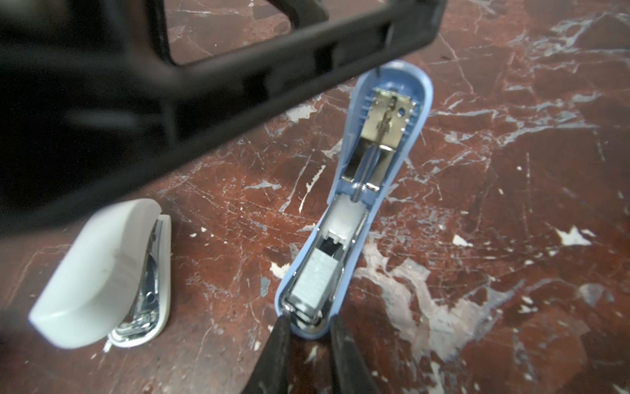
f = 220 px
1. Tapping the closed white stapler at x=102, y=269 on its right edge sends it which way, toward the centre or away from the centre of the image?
Away from the centre.
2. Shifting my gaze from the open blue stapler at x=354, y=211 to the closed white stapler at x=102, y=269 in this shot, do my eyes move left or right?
Left.
